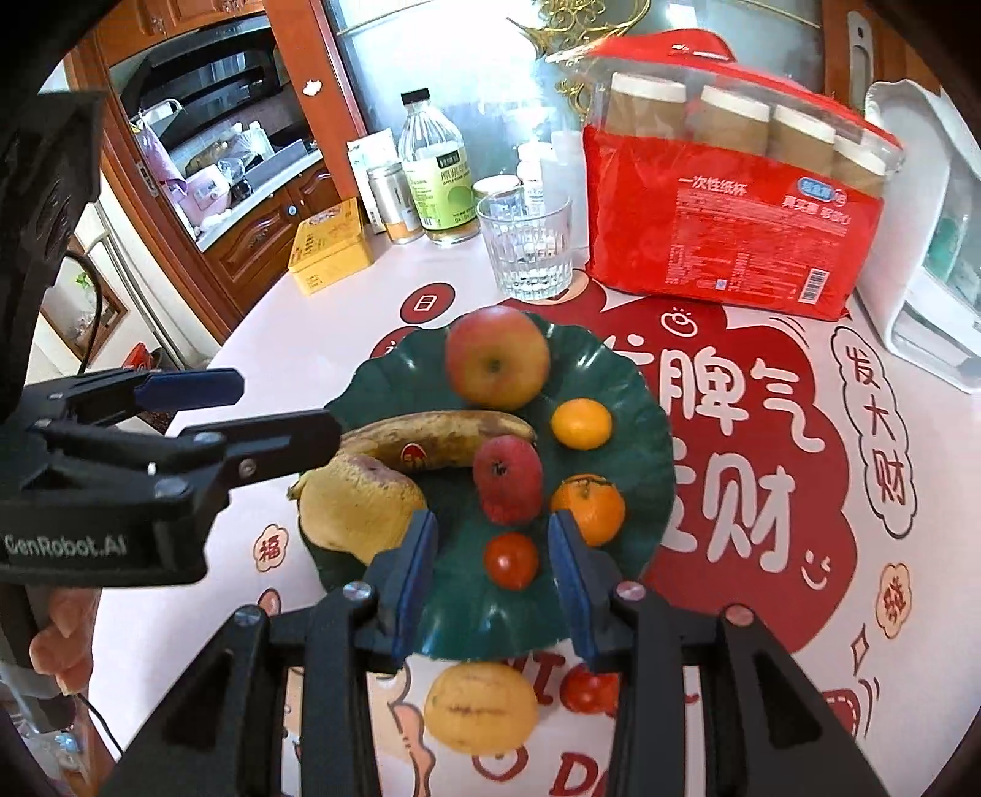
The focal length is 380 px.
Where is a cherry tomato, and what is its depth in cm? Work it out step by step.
Location: (509, 555)
Endpoints: (483, 561), (538, 561)
Span in pixels = 538 - 483 = 55 px
Actual span ≈ 2.9 cm
Distance = focal length * actual span / span in pixels = 380 * 2.9 / 55 = 20.0 cm
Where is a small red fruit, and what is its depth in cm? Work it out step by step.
Location: (506, 463)
Endpoints: (475, 481), (542, 479)
Span in pixels = sqrt((542 - 475)^2 + (481 - 479)^2) = 67 px
Actual span ≈ 3.2 cm
Distance = focal length * actual span / span in pixels = 380 * 3.2 / 67 = 18.1 cm
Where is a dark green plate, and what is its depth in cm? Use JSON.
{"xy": [471, 618], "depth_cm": 18.0}
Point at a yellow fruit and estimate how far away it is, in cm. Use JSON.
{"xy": [482, 709], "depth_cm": 12.2}
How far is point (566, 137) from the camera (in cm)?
28.1
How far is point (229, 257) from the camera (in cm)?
93.7
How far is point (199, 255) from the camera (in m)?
0.777
